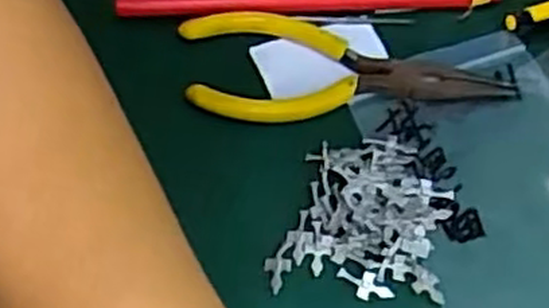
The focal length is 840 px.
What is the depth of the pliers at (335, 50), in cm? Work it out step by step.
Opposite edges: (185, 90), (518, 90)
True size across the view: about 13.5 cm
Size in pixels = 518 - 185 = 333 px
Depth = focal length * true size / size in pixels = 840 * 13.5 / 333 = 34.1 cm
